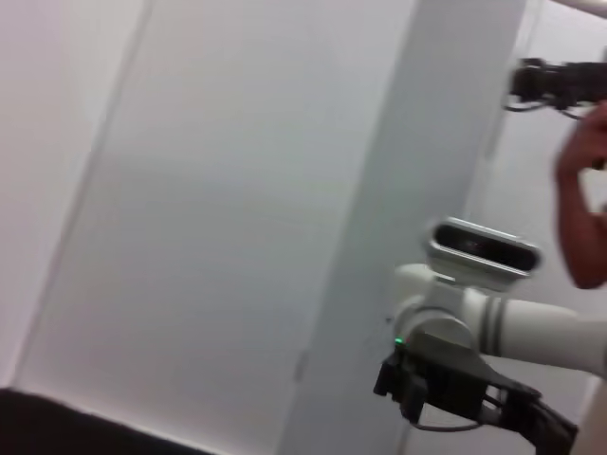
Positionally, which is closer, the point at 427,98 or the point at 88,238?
the point at 88,238

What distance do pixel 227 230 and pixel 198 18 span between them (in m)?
0.32

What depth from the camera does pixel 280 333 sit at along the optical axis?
0.84 m

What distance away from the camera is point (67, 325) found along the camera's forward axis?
843 mm

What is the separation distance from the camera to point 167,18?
877 millimetres

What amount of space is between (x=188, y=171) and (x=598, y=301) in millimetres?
946

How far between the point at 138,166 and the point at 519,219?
33.58 inches

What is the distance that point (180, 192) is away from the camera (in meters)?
0.86

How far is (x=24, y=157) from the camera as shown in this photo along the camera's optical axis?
0.70m

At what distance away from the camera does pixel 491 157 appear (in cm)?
131.8

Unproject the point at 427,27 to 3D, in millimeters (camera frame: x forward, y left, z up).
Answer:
(1108, -247, 387)

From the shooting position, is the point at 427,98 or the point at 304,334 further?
the point at 427,98

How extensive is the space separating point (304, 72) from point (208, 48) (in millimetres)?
150

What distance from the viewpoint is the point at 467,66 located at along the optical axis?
3.612 ft

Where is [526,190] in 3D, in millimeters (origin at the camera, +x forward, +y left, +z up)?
(1302, -513, 90)

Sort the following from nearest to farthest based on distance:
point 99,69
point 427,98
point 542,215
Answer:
point 99,69
point 427,98
point 542,215

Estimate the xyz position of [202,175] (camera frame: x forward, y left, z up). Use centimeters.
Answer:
(86.0, 14.1, 8.1)

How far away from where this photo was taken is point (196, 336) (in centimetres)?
84.3

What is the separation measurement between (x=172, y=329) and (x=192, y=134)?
0.29 m

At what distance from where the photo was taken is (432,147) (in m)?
1.08

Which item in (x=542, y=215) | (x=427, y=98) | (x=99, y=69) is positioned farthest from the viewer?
(x=542, y=215)

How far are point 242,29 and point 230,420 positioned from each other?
57.9 cm

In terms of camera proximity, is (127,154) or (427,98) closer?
(127,154)
